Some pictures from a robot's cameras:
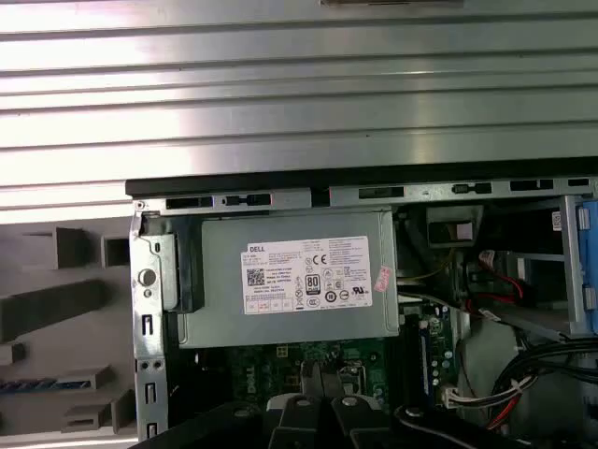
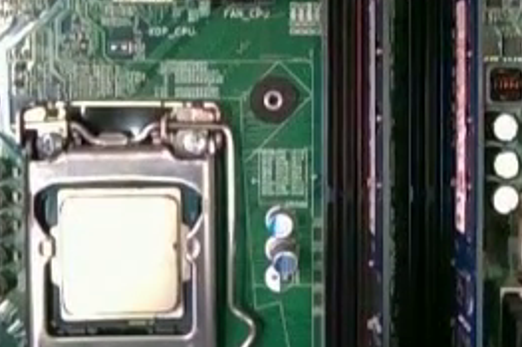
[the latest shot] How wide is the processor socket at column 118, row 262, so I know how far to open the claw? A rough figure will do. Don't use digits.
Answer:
thirty-one millimetres
